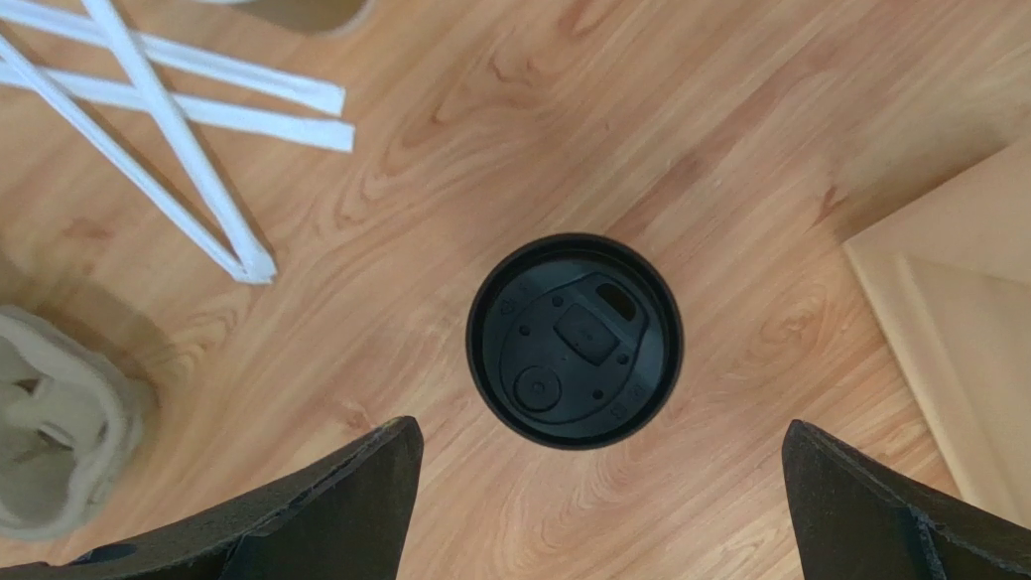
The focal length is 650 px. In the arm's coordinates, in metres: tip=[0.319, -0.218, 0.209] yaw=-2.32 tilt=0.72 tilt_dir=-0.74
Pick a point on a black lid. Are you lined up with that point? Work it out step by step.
Black lid: pixel (576, 341)
Spot straight below the gripper: (607, 362)
Error right in the image ≈ -0.013 m
Error up in the image ≈ 0.008 m
Image right, in the arm's axes = (cos(yaw), sin(yaw)) = (cos(-2.32), sin(-2.32)) = (-0.681, -0.732)
Image up, in the arm's axes = (-sin(yaw), cos(yaw)) = (0.732, -0.681)
Move = error right * image right + error up * image up = -0.013 * (-0.681, -0.732) + 0.008 * (0.732, -0.681) = (0.015, 0.004) m
New position = tip + move = (0.319, -0.218) + (0.015, 0.004) = (0.334, -0.214) m
Distance to move = sqrt(0.015^2 + 0.004^2) = 0.016 m
Lined up (within 0.02 m)? 0.016 < 0.02, so yes
